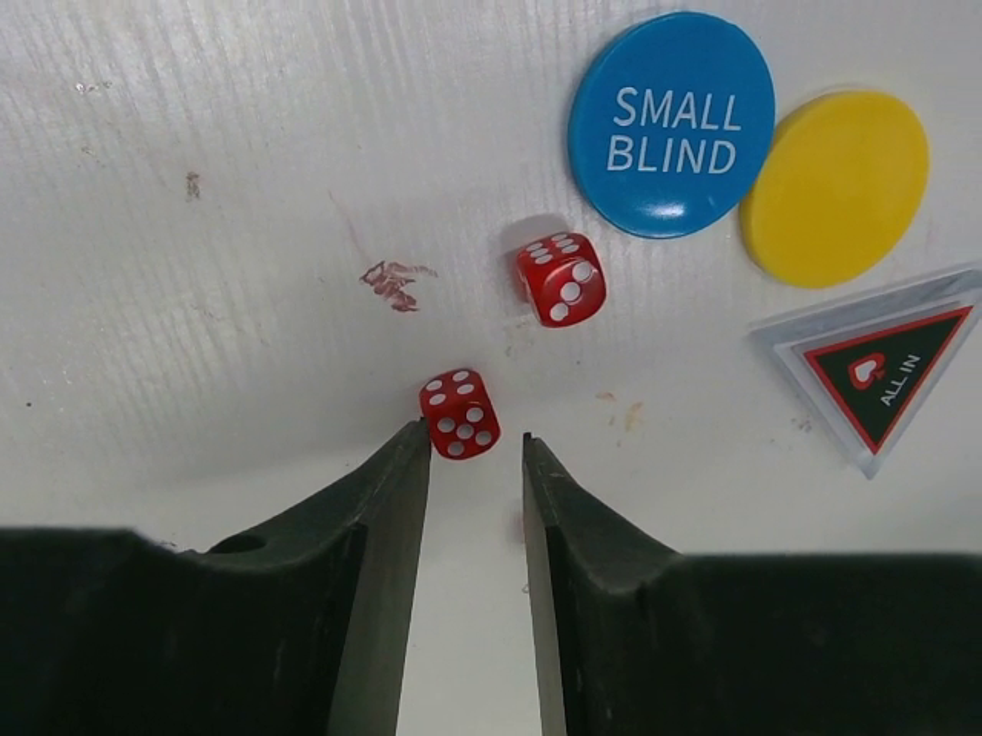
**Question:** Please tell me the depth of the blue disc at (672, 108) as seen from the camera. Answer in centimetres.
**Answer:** 13.7 cm

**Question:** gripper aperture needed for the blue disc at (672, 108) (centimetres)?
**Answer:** 5.0 cm

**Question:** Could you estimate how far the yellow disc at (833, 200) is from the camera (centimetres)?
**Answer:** 15.5 cm

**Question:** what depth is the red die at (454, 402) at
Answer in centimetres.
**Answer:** 15.5 cm

